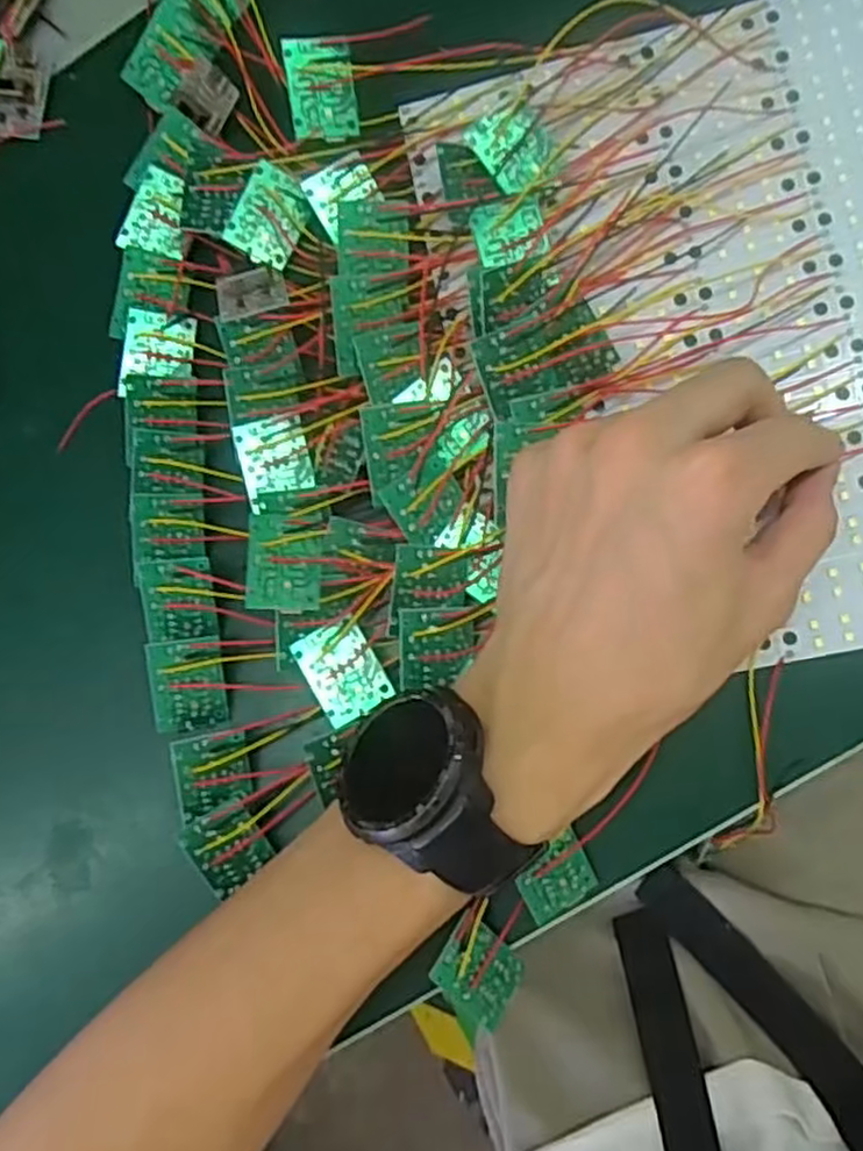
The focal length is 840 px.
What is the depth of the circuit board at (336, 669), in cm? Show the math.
Edges: (317, 628), (367, 715)
Actual size ≈ 3.6 cm
Size in pixels = sqrt((367 - 317)^2 + (715 - 628)^2) = 100 px
Depth = focal length * actual size / size in pixels = 840 * 3.6 / 100 = 30.2 cm
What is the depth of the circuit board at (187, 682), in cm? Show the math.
Edges: (181, 642), (195, 732)
Actual size ≈ 3.4 cm
Size in pixels = sqrt((195 - 181)^2 + (732 - 642)^2) = 91 px
Depth = focal length * actual size / size in pixels = 840 * 3.4 / 91 = 31.4 cm
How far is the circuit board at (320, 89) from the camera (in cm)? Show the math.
Edges: (313, 37), (329, 142)
Actual size ≈ 4.1 cm
Size in pixels = sqrt((329 - 313)^2 + (142 - 37)^2) = 106 px
Depth = focal length * actual size / size in pixels = 840 * 4.1 / 106 = 32.5 cm
